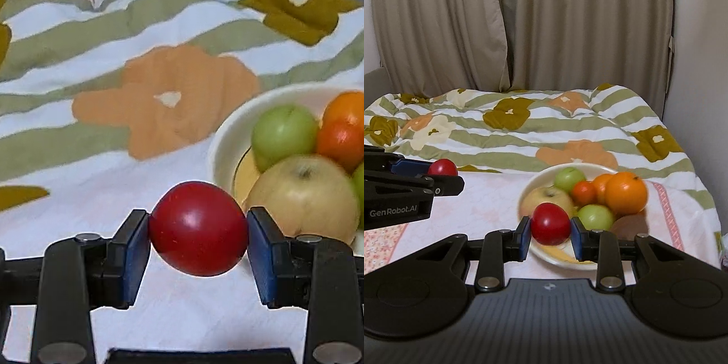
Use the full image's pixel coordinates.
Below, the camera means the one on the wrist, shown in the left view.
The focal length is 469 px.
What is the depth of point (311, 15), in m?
0.860
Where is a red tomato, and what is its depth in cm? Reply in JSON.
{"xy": [199, 229], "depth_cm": 13.9}
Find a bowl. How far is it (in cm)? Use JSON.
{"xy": [229, 131], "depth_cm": 35.7}
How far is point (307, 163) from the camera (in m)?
0.285
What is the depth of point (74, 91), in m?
0.741
